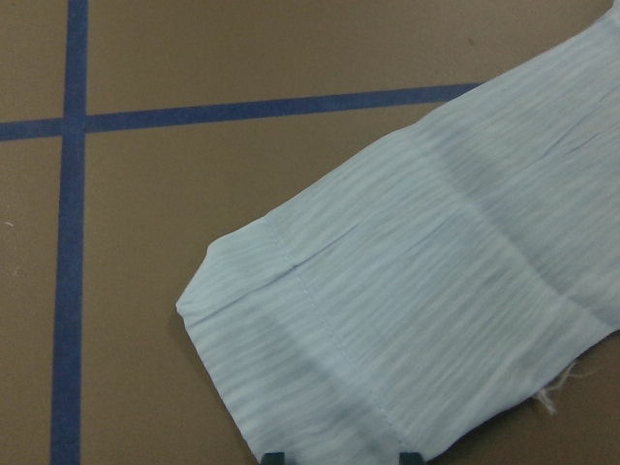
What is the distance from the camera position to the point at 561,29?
10.12 inches

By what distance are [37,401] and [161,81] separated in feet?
0.491

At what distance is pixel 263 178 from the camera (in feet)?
0.675

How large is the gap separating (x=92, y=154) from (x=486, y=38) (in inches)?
8.43

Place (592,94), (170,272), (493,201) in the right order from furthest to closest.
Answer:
(592,94) → (493,201) → (170,272)

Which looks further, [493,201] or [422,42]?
[422,42]

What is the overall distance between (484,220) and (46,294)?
18.7 cm

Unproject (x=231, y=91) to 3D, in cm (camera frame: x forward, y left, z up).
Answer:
(22.2, 3.9, 7.1)

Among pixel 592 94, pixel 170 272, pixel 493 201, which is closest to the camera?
pixel 170 272

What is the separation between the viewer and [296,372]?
0.170 meters

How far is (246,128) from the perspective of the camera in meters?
0.214

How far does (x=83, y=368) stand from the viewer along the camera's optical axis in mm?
168

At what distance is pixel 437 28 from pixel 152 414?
237 millimetres

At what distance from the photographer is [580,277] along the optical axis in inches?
7.67

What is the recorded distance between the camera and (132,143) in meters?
0.206

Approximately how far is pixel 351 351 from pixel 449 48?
0.172 metres

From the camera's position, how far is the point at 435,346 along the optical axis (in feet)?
0.586

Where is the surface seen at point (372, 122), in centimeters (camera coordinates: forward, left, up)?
(22.2, -3.0, 5.5)

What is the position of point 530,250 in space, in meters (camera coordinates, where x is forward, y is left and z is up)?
(0.198, -0.097, -0.007)

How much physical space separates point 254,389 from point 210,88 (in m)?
0.143

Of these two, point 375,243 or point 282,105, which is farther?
point 282,105

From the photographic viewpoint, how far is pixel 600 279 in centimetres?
19.5

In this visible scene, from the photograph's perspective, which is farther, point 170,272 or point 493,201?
point 493,201
